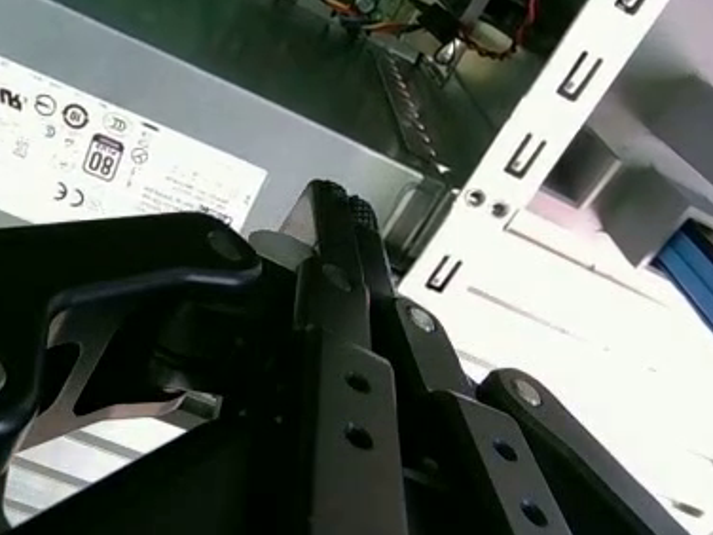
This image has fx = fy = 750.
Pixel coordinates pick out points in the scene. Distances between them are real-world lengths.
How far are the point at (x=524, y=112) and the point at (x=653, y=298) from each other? My estimate is 0.278 meters.
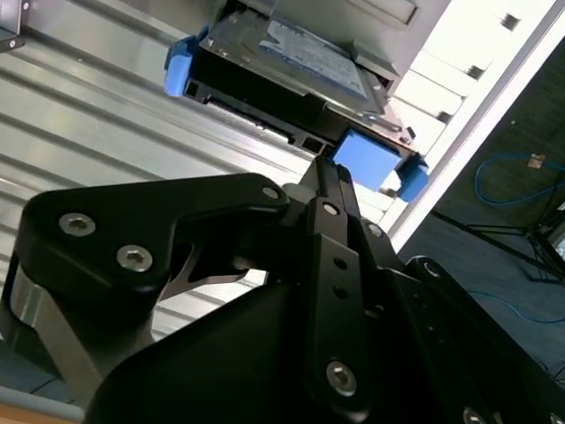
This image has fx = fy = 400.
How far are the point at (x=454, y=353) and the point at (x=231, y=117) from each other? My estimate is 0.282 meters.
